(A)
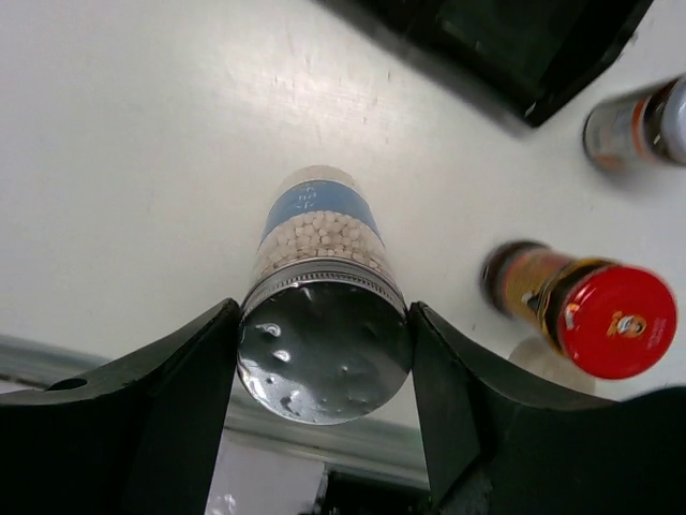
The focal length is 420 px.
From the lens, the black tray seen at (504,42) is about 12.8 inches away.
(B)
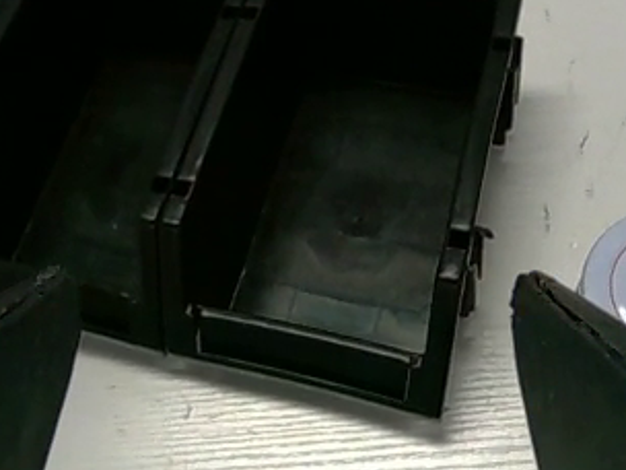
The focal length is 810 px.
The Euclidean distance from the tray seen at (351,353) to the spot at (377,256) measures 2.8 inches.
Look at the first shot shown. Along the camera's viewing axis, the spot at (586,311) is 8.9 inches out.
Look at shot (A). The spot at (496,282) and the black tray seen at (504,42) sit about 7.4 inches from each other.
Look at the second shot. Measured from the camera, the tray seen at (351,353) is 12.7 inches away.
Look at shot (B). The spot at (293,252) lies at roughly 15.3 inches from the camera.
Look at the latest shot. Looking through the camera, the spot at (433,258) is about 14.7 inches away.
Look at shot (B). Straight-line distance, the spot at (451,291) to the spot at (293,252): 4.5 inches.
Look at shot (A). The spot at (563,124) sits 13.4 inches from the camera.
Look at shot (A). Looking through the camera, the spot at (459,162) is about 13.4 inches away.
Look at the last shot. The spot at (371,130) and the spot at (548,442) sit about 11.6 inches from each other.
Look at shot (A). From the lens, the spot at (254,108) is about 12.8 inches away.
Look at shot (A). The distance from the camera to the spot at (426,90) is 13.0 inches.
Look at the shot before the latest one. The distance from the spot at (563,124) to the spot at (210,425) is 13.8 inches.
